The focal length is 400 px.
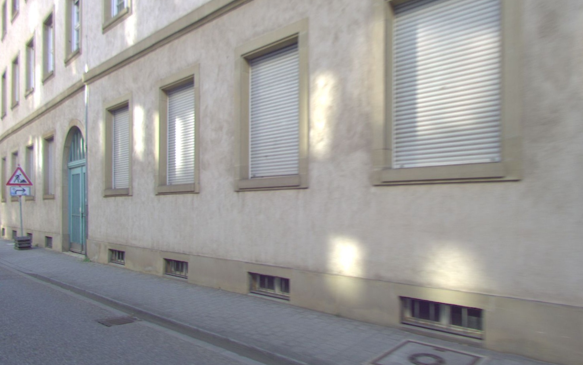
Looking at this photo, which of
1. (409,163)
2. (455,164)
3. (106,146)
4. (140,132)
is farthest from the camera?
(106,146)

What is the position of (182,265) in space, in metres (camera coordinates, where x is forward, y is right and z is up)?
(8.71, -2.36, -1.76)

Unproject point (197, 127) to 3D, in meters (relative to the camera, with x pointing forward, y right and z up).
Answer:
(7.65, -1.75, 1.00)

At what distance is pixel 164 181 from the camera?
869cm

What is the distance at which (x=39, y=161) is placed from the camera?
1580cm

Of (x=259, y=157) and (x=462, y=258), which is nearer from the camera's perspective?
(x=462, y=258)

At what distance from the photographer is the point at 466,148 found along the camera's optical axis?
14.2 ft

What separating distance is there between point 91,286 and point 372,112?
9.45 m

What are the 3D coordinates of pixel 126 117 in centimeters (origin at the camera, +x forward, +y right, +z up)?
(1022, -407, 155)

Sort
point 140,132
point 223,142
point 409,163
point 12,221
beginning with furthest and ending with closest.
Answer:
1. point 12,221
2. point 140,132
3. point 223,142
4. point 409,163

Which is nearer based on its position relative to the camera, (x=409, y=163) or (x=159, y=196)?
(x=409, y=163)

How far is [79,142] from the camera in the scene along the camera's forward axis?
13.1 meters

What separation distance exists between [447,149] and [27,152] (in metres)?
18.4

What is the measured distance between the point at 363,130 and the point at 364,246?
143 cm

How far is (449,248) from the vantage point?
4.18 m

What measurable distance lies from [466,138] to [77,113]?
11.8m

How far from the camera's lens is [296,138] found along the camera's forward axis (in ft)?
20.0

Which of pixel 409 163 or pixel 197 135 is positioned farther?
pixel 197 135

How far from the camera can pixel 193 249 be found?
301 inches

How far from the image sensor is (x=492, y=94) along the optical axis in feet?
13.6

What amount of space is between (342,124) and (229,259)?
3.10 metres

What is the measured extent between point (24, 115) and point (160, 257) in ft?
44.3

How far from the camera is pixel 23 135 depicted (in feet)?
58.8
